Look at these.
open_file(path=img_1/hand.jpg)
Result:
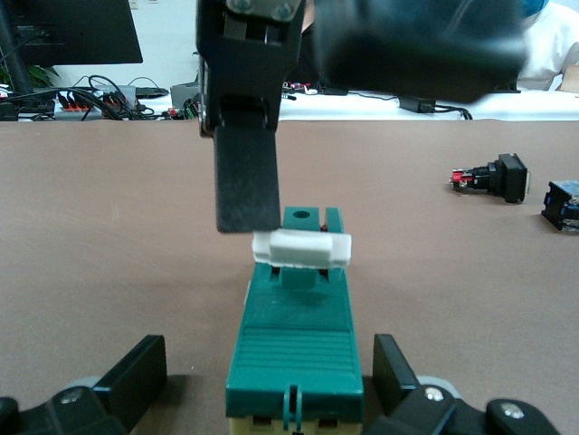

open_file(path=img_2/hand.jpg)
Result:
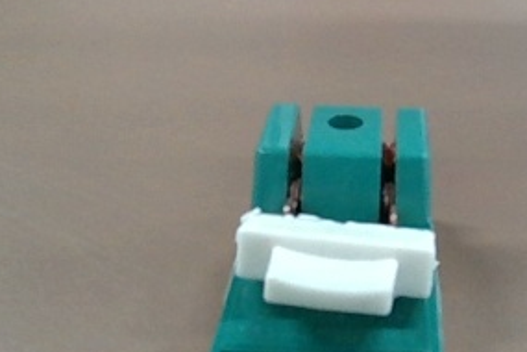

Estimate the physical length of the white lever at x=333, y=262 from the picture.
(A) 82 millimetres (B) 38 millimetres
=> B
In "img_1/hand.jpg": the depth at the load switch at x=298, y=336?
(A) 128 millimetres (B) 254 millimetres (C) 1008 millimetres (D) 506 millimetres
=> A
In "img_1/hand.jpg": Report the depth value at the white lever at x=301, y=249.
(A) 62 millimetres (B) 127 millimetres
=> B
